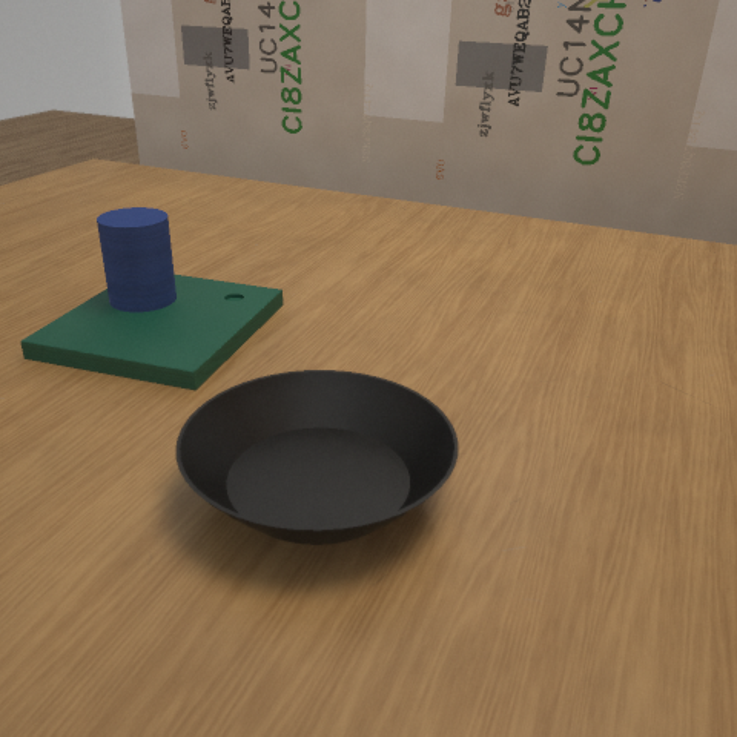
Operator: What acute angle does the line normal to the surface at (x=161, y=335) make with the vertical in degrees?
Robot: 0 degrees.
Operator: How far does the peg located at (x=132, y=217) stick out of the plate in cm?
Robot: 6.2 cm.
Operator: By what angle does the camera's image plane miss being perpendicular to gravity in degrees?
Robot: 62 degrees.
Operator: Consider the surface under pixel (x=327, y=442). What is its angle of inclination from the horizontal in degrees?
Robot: 0 degrees.
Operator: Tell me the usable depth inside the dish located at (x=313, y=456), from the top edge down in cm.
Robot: 2.5 cm.
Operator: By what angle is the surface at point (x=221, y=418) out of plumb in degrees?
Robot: 38 degrees.
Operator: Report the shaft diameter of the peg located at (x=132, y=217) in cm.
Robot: 4.8 cm.
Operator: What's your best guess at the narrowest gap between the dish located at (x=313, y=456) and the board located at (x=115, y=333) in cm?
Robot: 5.8 cm.
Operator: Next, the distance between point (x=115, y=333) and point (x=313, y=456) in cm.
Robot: 18.8 cm.
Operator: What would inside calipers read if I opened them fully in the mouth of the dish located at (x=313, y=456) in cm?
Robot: 13.2 cm.
